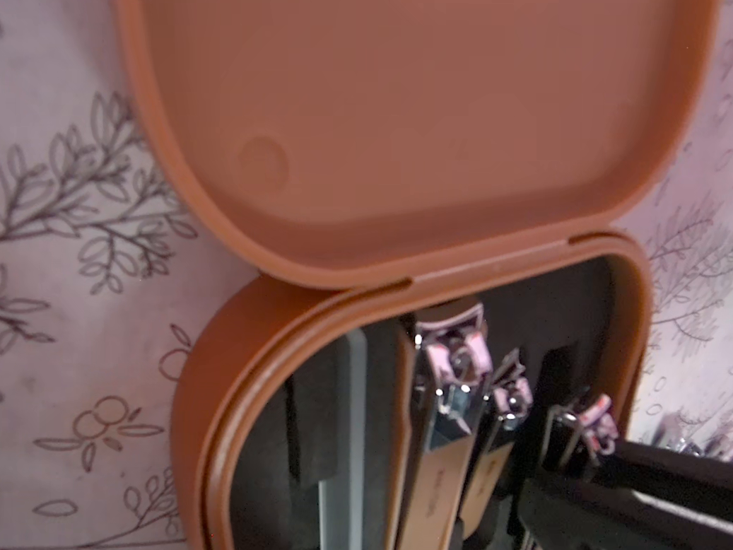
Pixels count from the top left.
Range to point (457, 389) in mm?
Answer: 90 mm
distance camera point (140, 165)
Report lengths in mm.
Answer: 60 mm
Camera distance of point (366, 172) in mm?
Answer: 74 mm
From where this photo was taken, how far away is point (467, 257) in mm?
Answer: 82 mm
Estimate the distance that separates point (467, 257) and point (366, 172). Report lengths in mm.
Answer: 22 mm
